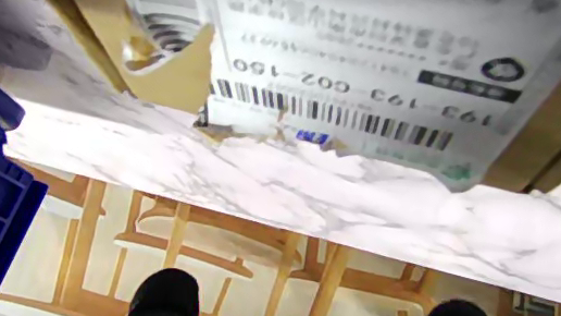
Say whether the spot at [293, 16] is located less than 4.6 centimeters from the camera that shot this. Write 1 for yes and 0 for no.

0

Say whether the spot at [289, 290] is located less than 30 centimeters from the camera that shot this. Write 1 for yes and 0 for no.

0

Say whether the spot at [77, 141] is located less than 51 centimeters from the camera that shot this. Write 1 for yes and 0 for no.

1

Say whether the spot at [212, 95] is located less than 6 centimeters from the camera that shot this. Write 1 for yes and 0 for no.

0

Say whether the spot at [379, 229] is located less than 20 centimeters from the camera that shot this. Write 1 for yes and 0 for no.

0

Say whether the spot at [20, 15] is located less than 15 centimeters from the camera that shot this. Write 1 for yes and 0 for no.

0

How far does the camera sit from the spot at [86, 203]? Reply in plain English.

Roughly 64.1 centimeters from the viewpoint.

